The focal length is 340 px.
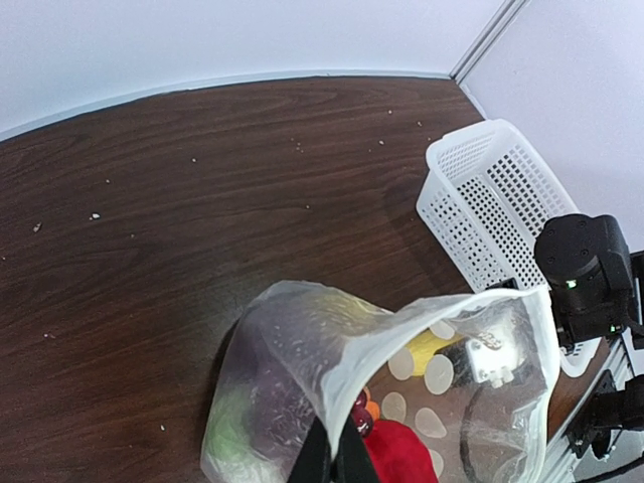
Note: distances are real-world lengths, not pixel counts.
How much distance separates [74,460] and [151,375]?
125 millimetres

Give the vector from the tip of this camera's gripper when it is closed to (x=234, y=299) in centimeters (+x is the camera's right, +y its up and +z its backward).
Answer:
(-10.0, 0.4, -24.5)

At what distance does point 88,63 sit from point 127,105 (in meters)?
0.086

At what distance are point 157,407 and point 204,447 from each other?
0.195ft

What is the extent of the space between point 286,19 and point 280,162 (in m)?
0.227

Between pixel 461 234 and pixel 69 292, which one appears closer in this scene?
pixel 69 292

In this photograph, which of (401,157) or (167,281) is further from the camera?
(401,157)

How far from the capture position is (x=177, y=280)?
12.77 inches

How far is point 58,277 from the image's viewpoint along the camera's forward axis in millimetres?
278

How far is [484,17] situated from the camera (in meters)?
0.557

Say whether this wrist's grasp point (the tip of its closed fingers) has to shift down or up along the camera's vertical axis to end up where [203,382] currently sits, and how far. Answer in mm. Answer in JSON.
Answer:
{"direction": "down", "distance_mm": 73}

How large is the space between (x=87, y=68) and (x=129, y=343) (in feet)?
1.172

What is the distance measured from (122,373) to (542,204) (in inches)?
24.66

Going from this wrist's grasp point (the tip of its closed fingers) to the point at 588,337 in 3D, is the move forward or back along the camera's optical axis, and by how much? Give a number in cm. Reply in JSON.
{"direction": "forward", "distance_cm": 13.6}

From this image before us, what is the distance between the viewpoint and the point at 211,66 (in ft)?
1.431

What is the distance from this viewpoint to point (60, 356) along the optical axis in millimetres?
251

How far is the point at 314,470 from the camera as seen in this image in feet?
0.206

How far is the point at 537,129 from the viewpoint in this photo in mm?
604

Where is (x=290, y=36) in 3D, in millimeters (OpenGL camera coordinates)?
(-62, 334, -452)

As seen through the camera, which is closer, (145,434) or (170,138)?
(145,434)

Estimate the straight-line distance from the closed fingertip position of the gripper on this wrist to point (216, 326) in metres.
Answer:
0.255

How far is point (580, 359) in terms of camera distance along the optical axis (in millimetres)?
333

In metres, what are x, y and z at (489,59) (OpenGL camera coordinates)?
(0.367, 0.443, -0.636)

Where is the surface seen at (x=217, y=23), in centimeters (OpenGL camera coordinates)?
(-15.4, 31.2, -37.4)

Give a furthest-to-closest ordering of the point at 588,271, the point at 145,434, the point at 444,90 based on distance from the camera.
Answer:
the point at 444,90, the point at 145,434, the point at 588,271

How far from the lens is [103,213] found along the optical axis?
321 mm

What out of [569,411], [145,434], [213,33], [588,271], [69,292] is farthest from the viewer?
[569,411]
